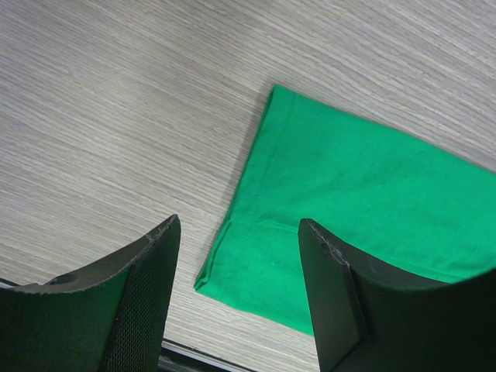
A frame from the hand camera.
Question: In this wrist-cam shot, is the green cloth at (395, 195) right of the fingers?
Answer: yes

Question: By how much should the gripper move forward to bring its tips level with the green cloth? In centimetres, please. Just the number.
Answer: 7.2

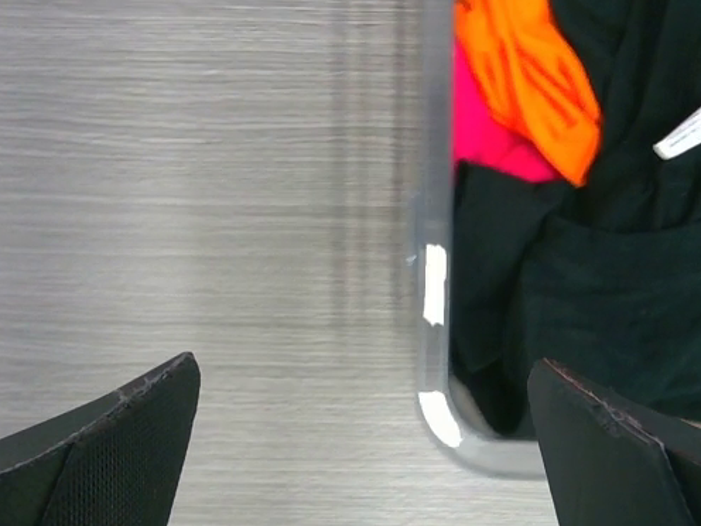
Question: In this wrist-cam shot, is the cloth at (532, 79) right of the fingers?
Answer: yes

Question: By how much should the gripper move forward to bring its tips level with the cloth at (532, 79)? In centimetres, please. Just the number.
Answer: 17.7

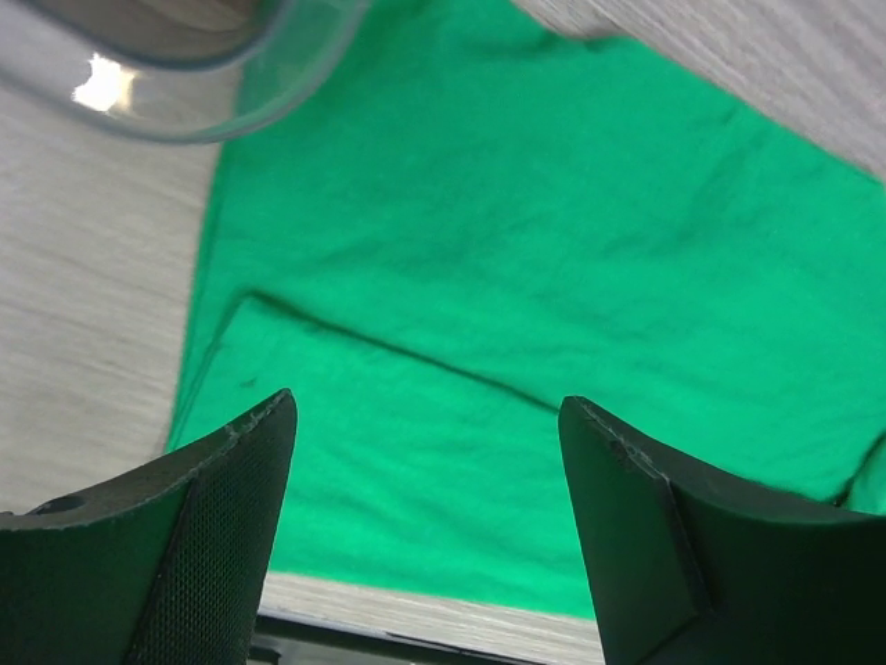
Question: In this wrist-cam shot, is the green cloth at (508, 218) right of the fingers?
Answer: yes

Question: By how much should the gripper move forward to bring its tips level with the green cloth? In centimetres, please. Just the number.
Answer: 10.3

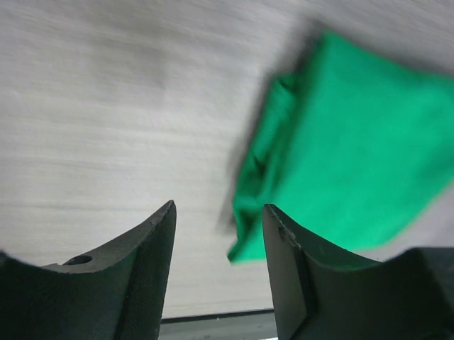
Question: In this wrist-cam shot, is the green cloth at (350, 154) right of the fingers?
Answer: yes

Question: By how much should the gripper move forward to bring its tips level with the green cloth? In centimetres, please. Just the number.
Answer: 7.3

